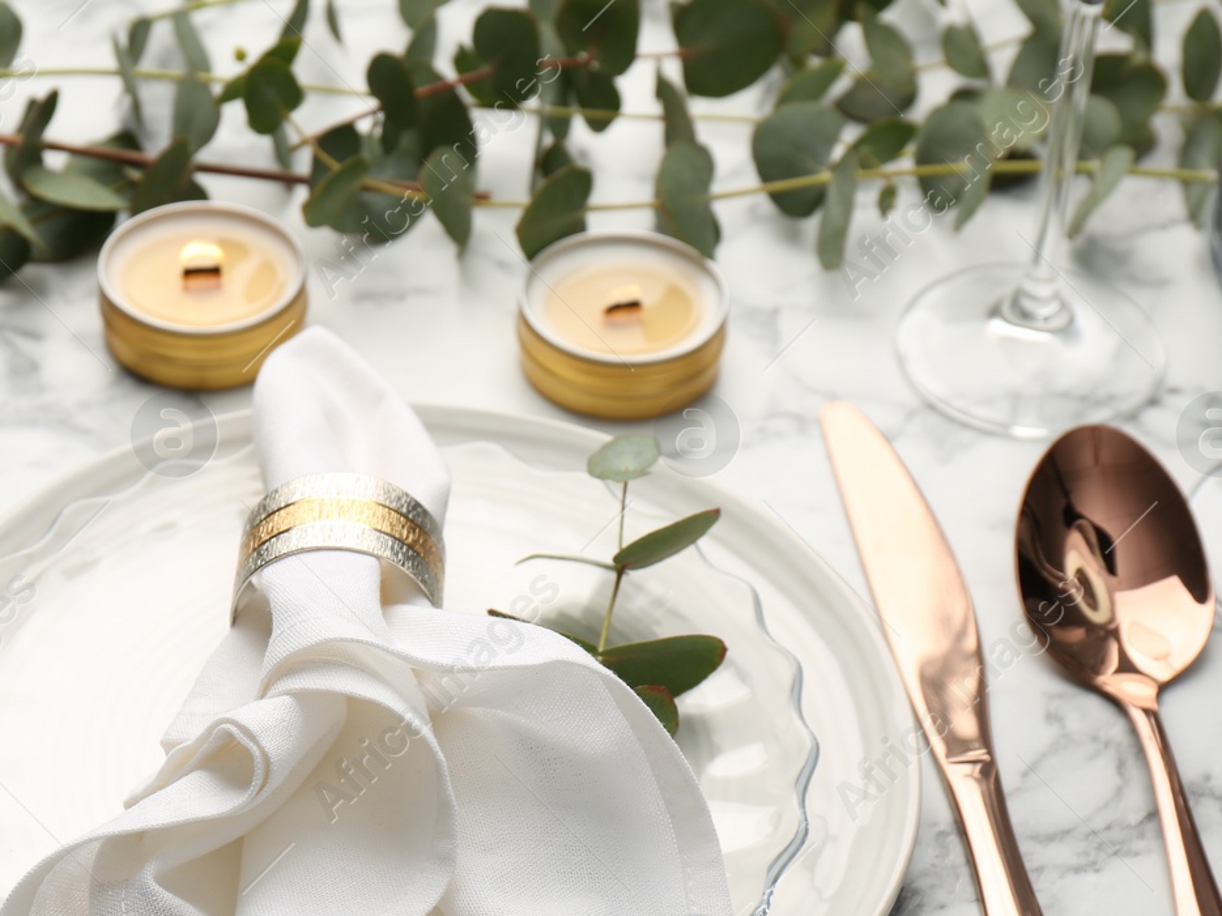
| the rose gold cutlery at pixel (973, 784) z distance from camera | 60.1 centimeters |
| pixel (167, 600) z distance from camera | 62.2 centimeters |
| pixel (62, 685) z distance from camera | 60.2 centimeters |
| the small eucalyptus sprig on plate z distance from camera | 60.4 centimeters |
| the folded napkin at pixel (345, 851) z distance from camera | 54.3 centimeters |
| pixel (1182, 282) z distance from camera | 74.3 centimeters |
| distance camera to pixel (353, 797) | 55.0 centimeters |
